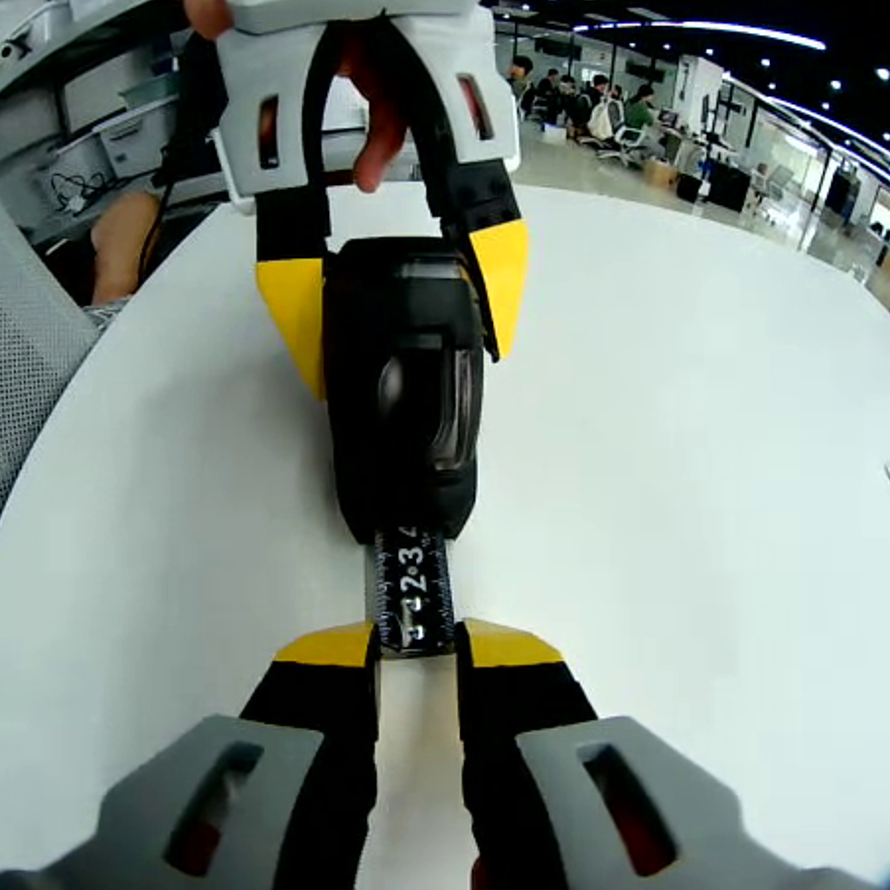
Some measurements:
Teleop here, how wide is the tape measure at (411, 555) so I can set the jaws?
Approximately 0.9 inches.
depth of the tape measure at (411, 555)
Roughly 5.0 inches from the viewpoint.
